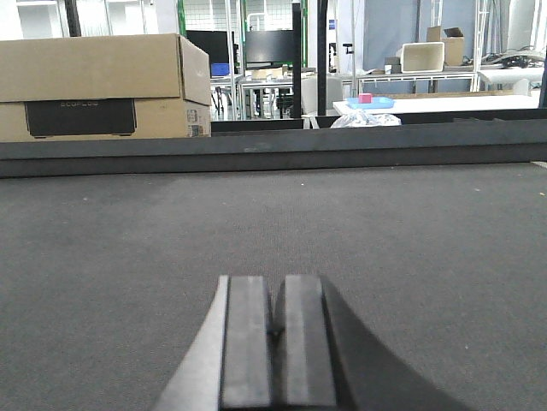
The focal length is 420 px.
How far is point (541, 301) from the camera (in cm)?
41.3
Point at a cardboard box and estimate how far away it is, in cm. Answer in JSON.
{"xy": [114, 87], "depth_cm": 89.8}
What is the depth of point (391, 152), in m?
0.888
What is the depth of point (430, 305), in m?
0.417
